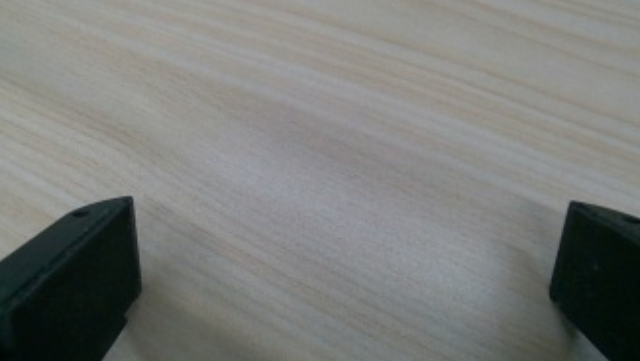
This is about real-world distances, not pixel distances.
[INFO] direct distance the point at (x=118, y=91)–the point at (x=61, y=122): 1.8 cm.
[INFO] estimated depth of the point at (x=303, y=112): 11.8 cm.
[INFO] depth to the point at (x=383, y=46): 12.8 cm.
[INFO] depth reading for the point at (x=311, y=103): 11.9 cm.
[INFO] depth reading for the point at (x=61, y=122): 11.5 cm.
